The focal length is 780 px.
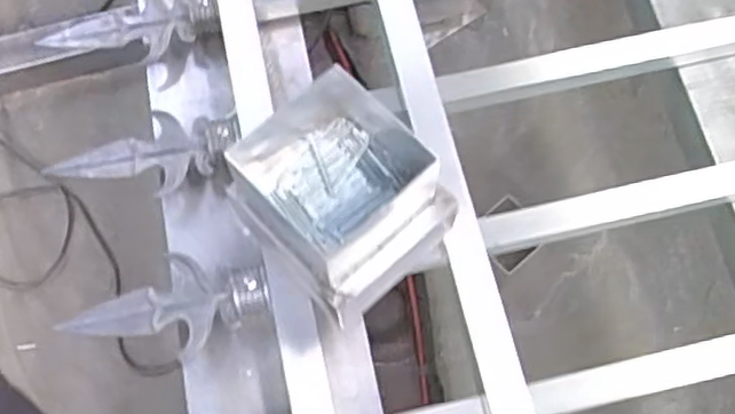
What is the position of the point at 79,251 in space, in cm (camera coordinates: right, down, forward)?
(-48.6, 7.4, 132.4)

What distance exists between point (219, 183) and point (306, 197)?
5.35 inches

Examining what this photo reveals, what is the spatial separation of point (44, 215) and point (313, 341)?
2.976ft

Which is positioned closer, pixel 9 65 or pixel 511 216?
pixel 511 216

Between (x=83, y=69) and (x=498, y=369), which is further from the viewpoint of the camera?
(x=83, y=69)

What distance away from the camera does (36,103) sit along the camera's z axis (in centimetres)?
138.8

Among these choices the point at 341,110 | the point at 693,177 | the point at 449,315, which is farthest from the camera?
the point at 449,315

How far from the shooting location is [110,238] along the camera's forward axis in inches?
53.07

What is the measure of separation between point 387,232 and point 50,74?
40.53 inches

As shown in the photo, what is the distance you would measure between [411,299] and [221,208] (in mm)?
615

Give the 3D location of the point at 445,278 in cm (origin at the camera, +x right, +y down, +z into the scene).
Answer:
(12.3, 11.2, 122.8)

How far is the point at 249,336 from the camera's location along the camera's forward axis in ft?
2.048

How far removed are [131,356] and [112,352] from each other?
3.1 cm

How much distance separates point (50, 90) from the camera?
1.379m

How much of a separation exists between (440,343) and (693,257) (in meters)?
0.462

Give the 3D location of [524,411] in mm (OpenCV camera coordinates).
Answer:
(113, 147, 565)

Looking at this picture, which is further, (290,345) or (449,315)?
(449,315)

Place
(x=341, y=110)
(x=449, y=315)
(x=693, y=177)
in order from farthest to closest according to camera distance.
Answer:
(x=449, y=315) > (x=693, y=177) > (x=341, y=110)

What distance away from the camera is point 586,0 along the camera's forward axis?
144.2 cm

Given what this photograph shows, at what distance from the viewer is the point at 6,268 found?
51.14 inches

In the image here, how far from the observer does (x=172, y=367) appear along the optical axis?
1.252 meters

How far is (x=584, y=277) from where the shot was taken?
1.318m

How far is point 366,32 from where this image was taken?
1418 millimetres
